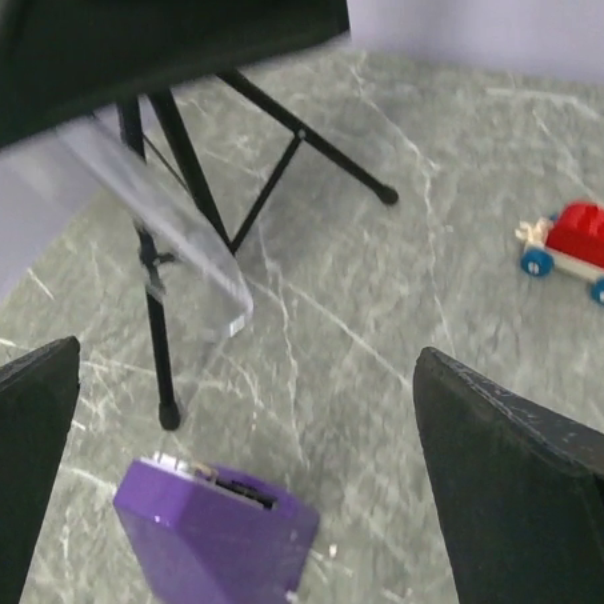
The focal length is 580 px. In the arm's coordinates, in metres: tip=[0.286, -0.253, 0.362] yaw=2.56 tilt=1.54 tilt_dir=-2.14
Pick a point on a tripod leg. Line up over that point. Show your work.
Tripod leg: at (330, 150)
Going straight down, the gripper lands at: (356, 594)
Error right in the picture ≈ 0.014 m (as if seen from straight overhead; perspective puts the point's pixel left of the landing spot)
Error up in the picture ≈ 0.352 m
Picture right, in the arm's axes = (cos(yaw), sin(yaw)) = (cos(2.56), sin(2.56)) = (-0.836, 0.549)
Picture up, in the arm's axes = (-sin(yaw), cos(yaw)) = (-0.549, -0.836)
Move = error right * picture right + error up * picture up = 0.014 * (-0.836, 0.549) + 0.352 * (-0.549, -0.836) = (-0.205, -0.287) m
Goal = tip + move = (0.286, -0.253) + (-0.205, -0.287) = (0.081, -0.540) m
Distance to move = sqrt((-0.205)^2 + (-0.287)^2) = 0.353 m
Lined up before moving (within 0.02 m)? 0.353 >= 0.02, so no
